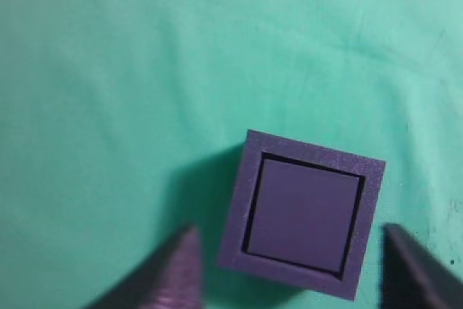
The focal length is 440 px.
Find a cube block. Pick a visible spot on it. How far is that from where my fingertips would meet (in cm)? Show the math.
Where the fingertips would meet: at (286, 218), depth: about 12.1 cm
Cube block: at (303, 213), depth: about 24.5 cm
Ahead = object depth - fingertip depth = 24.5 - 12.1 = 12.4 cm
Right of the fingertips: about 0.8 cm
Down from the fingertips: about 2.3 cm
Total distance = sqrt(ahead^2 + right^2 + down^2) = sqrt(12.4^2 + 0.8^2 + 2.3^2) = 12.6 cm
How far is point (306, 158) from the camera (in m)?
0.243
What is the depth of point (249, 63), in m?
0.328
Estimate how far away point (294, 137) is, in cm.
32.5
